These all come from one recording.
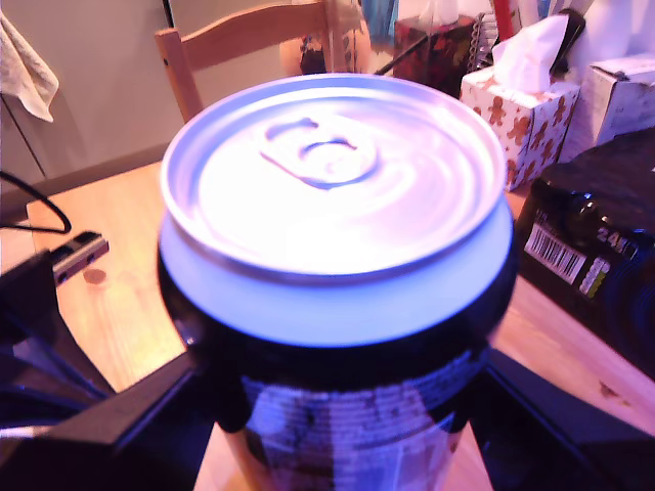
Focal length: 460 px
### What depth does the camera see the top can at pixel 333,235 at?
2.4 inches.

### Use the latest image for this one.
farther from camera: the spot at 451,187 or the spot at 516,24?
The spot at 516,24.

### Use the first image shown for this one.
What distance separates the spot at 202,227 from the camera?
2.6 inches.

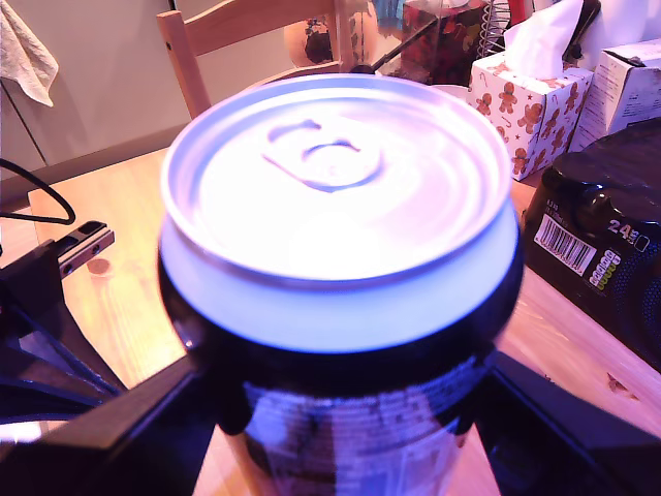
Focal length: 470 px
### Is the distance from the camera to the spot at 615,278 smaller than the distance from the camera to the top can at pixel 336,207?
No.

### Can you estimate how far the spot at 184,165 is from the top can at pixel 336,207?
1.0 inches.

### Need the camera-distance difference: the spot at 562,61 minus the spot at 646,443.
19.9 inches.

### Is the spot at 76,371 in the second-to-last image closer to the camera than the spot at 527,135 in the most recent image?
Yes.

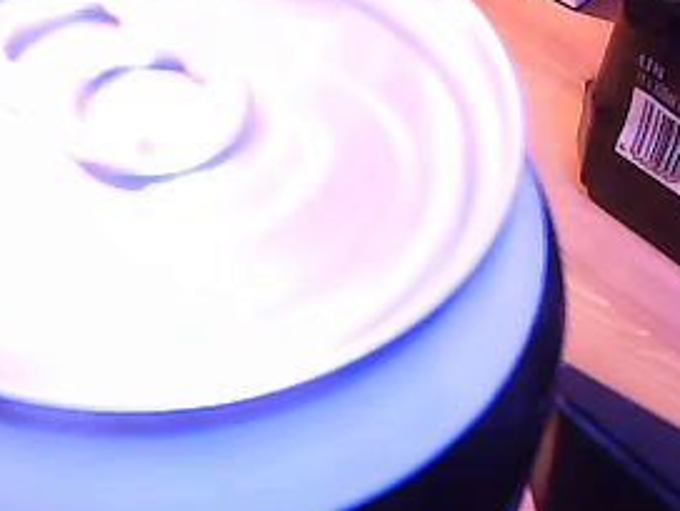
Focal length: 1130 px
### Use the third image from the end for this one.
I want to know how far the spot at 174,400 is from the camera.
3.8 inches.

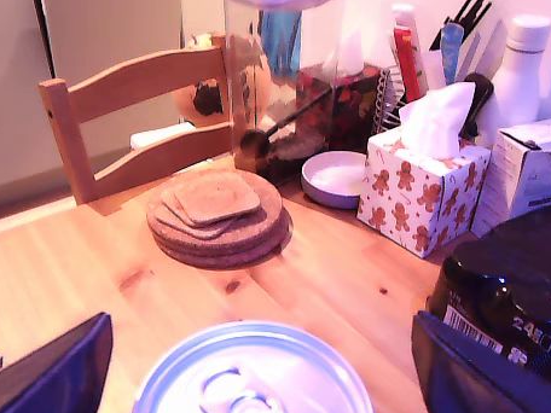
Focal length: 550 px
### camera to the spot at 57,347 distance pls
4.2 inches.

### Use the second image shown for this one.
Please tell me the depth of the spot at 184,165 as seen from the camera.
2.9 inches.

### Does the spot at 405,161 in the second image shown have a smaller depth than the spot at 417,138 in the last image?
Yes.

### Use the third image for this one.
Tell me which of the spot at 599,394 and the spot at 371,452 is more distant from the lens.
The spot at 599,394.

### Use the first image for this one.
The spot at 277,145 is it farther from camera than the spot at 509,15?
No.

